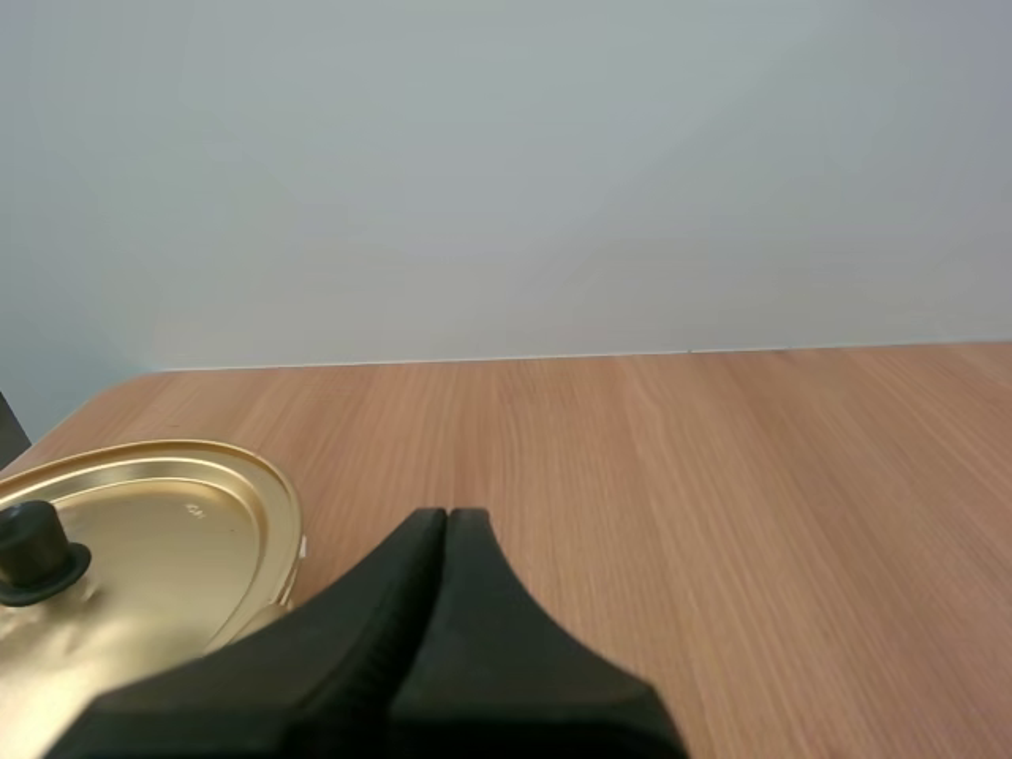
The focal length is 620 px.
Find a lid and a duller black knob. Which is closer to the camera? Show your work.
Lid: pixel (174, 530), depth: about 24.3 cm
Duller black knob: pixel (32, 549), depth: about 19.9 cm
Comparison: 19.9 < 24.3
Answer: duller black knob
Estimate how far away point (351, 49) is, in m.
0.395
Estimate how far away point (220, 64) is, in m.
0.400
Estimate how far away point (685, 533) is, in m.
0.323
